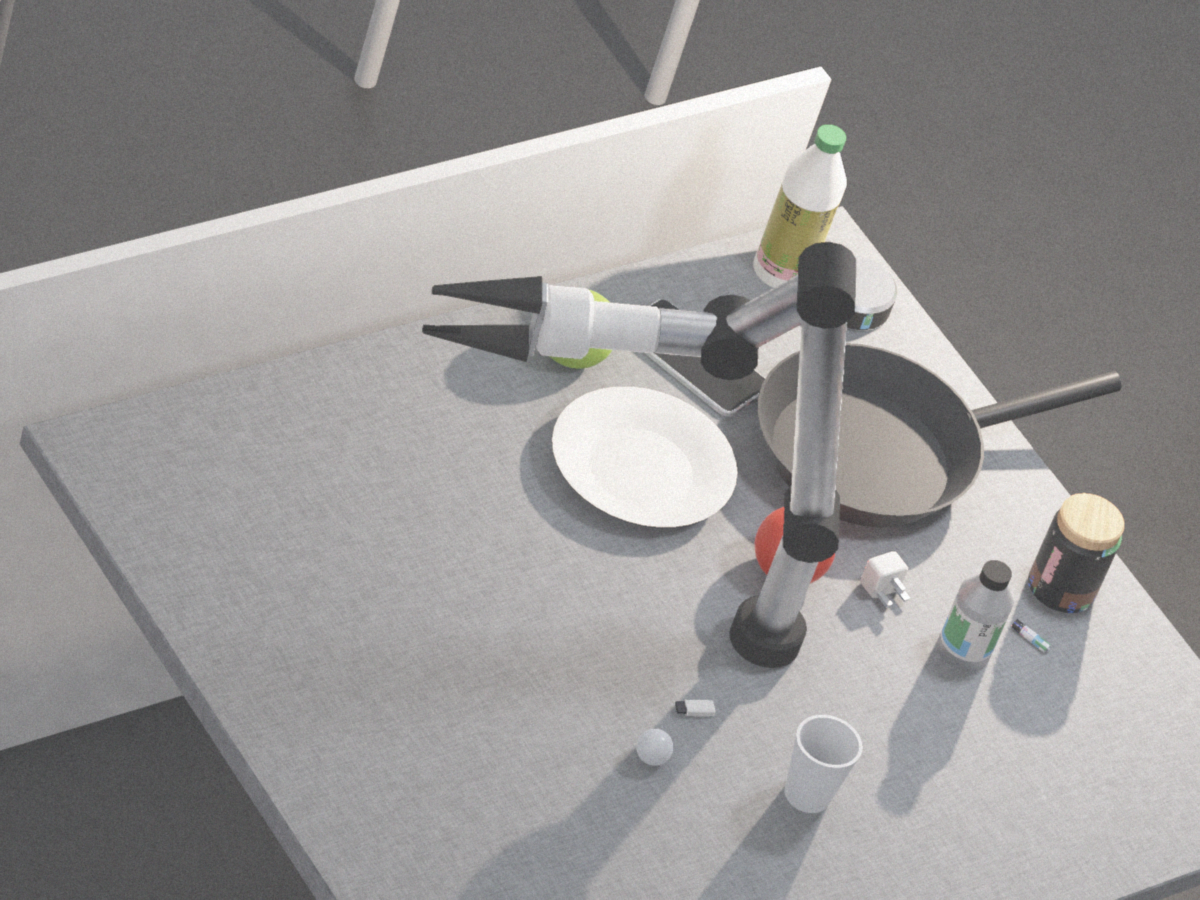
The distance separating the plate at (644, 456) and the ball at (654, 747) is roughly 0.41 m.
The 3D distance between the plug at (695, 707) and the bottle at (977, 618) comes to 0.30 m.
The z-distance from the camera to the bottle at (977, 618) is 5.31 m.
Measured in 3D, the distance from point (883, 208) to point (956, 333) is 0.22 m.
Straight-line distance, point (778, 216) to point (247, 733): 0.91 m.
